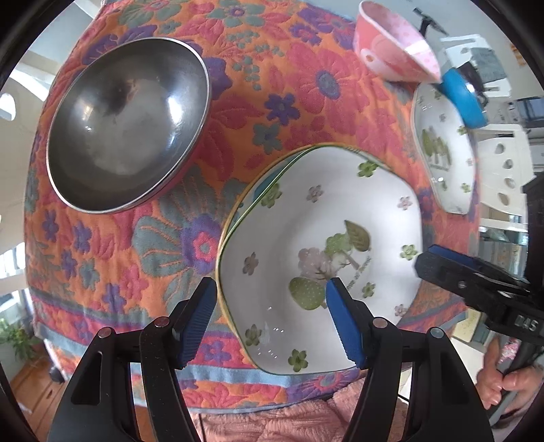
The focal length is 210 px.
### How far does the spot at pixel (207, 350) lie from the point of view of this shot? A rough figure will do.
0.16 m.

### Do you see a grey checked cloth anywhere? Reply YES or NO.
NO.

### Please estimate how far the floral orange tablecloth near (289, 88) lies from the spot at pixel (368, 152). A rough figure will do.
0.10 m.

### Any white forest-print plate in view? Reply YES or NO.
YES.

